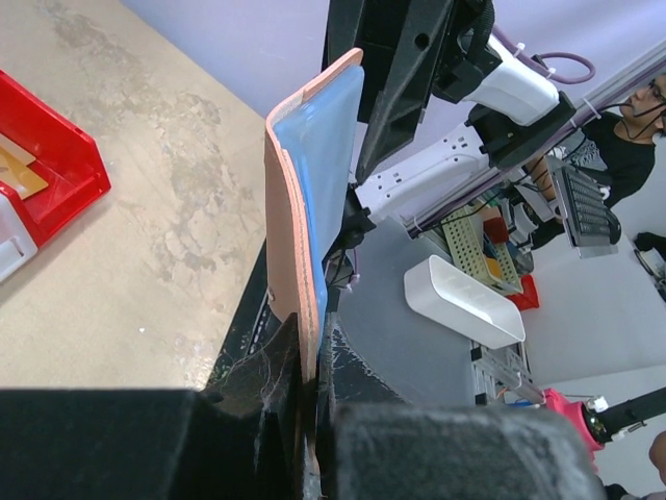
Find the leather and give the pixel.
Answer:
(287, 229)

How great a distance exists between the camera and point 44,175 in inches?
18.62

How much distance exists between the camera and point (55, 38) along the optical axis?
0.586 meters

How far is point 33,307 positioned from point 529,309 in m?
3.419

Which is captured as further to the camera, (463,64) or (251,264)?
(251,264)

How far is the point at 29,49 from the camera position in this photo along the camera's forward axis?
54.8 centimetres

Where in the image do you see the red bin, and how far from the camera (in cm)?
(62, 156), 47.1 cm

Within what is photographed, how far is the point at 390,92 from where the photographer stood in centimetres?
21.7

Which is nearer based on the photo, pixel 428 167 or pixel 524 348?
pixel 428 167

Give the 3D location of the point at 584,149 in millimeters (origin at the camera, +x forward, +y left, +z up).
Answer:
(1417, -870, 368)

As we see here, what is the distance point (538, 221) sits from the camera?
1510 millimetres

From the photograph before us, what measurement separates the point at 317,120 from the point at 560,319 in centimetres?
334.0

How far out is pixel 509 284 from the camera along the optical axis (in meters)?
1.065

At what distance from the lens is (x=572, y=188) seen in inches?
28.30

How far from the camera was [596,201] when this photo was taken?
0.879 m

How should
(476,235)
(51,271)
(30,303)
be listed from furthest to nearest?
(476,235) > (51,271) > (30,303)

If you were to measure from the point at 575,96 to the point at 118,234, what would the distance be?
32.22 inches

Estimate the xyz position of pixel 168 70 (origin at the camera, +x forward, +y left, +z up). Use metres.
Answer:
(0.717, 0.304, 0.327)

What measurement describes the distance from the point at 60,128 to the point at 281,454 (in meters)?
0.512
